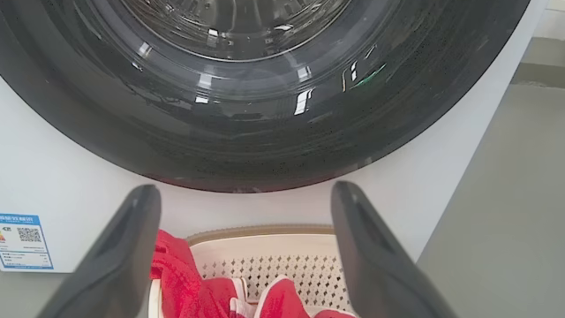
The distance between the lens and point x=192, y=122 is 45.4 cm.
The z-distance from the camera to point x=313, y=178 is 48.5 cm.
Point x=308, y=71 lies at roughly 46.7 cm from the camera.
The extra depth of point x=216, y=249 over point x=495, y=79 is 8.2 cm.
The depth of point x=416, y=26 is 43.2 cm.
